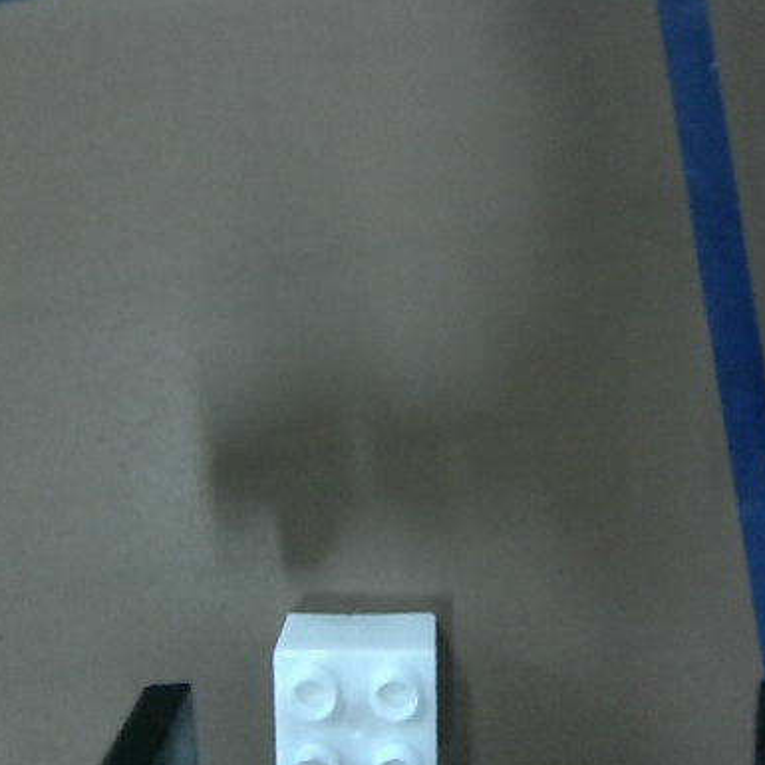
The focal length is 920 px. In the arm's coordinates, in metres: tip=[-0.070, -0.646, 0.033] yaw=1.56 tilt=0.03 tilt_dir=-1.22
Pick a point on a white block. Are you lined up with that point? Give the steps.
White block: at (356, 676)
Where the gripper would land: (472, 623)
Offset right in the picture ≈ -0.023 m
Offset up in the picture ≈ -0.003 m
Picture right, in the arm's axes = (cos(yaw), sin(yaw)) = (cos(1.56), sin(1.56)) = (0.011, 1.000)
Picture up, in the arm's axes = (-sin(yaw), cos(yaw)) = (-1.000, 0.011)
Move = offset right · picture right + offset up · picture up = -0.023 · (0.011, 1.000) + (-0.003) · (-1.000, 0.011) = (0.003, -0.023) m
New position = tip + move = (-0.070, -0.646) + (0.003, -0.023) = (-0.067, -0.669) m
Length of the move = √(0.003² + (-0.023)²) = 0.023 m
Lined up (within 0.02 m)? 0.023 ≥ 0.02, so no
